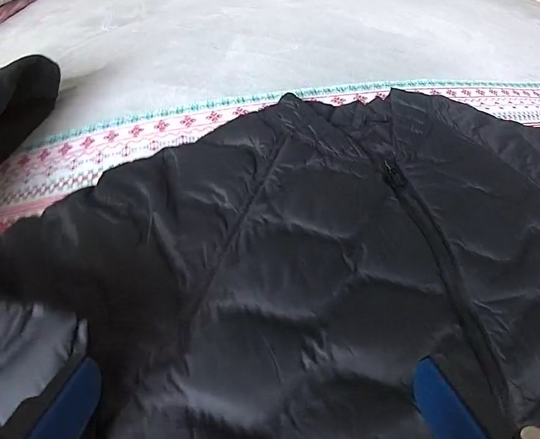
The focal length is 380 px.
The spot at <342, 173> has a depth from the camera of 325 millimeters.
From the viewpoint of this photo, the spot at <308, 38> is 580 millimeters away.
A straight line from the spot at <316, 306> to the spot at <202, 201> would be 127 millimeters long.
